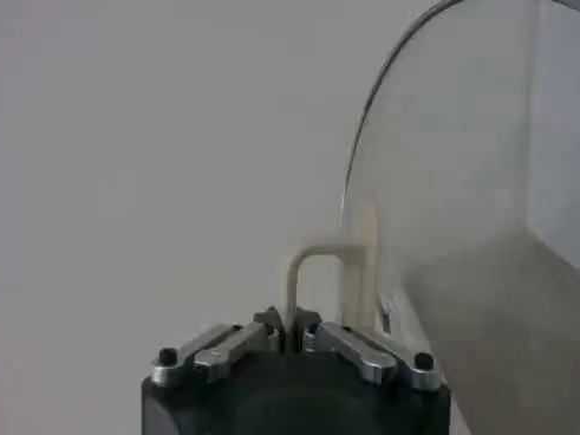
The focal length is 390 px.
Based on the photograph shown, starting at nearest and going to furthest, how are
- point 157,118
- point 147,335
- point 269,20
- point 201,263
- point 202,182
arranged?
point 269,20
point 157,118
point 202,182
point 201,263
point 147,335

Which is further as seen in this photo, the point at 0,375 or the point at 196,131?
the point at 0,375

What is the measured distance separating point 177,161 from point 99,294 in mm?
292

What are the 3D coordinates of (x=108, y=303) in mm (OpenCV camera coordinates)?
(-322, 151, 667)

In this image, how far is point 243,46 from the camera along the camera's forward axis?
0.492 meters

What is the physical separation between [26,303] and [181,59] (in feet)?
1.684

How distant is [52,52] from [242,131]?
26.5cm

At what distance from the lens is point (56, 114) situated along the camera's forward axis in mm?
518

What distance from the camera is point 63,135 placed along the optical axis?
1.743ft

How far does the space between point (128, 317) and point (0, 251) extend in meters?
0.236

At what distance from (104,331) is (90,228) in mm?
215

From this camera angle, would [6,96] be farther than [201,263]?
No

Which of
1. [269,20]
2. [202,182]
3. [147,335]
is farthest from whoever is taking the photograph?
[147,335]

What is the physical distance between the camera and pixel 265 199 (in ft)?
1.926

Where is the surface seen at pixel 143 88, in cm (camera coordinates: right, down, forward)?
(-19.7, -17.3, 51.0)

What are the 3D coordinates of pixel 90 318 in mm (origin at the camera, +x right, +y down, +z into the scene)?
(-361, 182, 679)

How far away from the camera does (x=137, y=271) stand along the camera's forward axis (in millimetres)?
640

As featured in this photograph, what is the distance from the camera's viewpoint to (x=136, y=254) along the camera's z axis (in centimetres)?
62.5

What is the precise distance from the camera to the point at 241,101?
0.522 meters

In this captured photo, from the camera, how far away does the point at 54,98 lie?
0.508 metres

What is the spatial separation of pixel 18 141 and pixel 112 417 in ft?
1.955

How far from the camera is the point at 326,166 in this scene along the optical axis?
1.851 feet

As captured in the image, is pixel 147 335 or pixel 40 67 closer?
pixel 40 67
